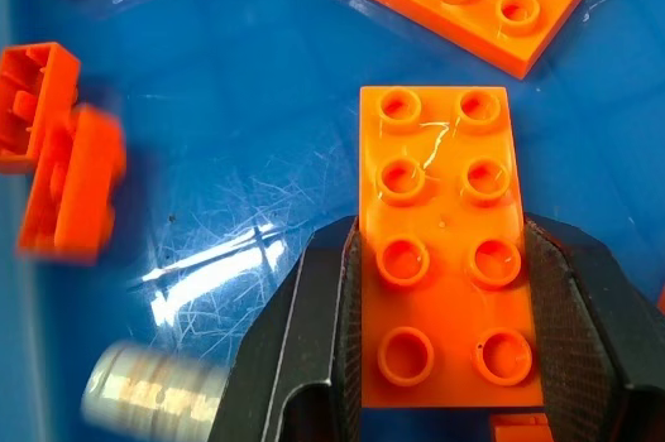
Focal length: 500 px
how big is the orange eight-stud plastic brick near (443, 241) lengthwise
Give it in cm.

6.3 centimetres

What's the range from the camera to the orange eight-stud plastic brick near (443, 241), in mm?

92 millimetres

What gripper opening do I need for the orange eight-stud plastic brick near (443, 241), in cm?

2.9 centimetres

